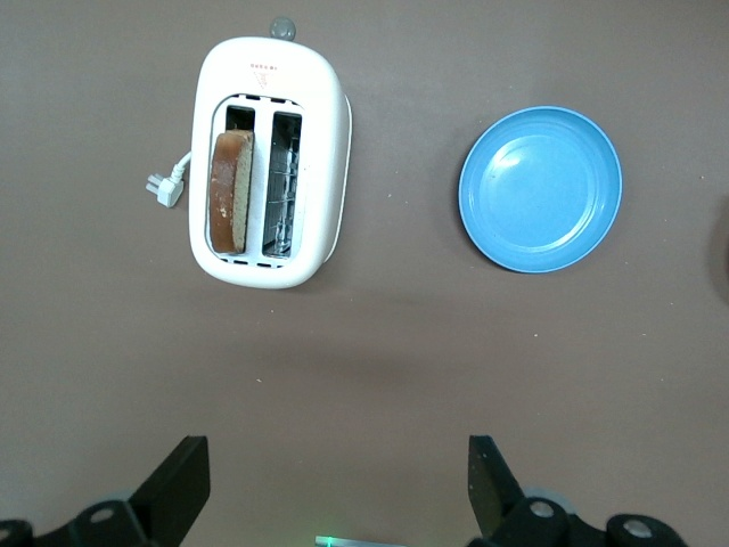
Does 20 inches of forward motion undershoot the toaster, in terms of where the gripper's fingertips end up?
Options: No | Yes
No
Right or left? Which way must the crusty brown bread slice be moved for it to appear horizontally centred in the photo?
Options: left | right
right
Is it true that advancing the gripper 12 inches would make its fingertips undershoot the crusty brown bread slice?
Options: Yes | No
No
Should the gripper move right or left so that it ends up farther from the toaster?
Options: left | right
right
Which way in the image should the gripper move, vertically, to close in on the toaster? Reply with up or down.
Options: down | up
up
